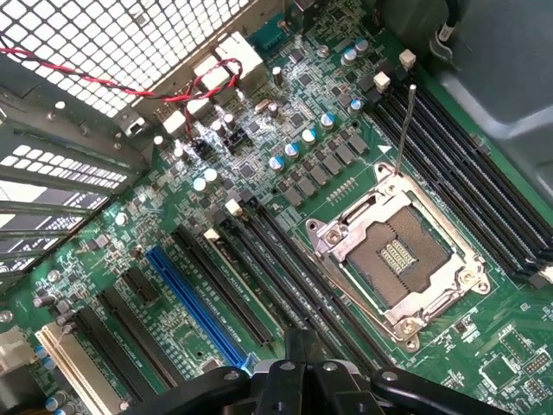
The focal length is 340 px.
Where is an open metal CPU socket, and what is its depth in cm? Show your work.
Position in the image: (402, 260)
Edge pixels: (352, 204), (443, 311)
Size in pixels = √((443 − 352)² + (311 − 204)²) = 140 px
Actual size ≈ 8.4 cm
Distance from the camera = focal length × actual size / size in pixels = 340 × 8.4 / 140 = 20.4 cm
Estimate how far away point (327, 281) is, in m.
0.213
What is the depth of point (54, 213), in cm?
18.8
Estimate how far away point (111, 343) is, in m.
0.214
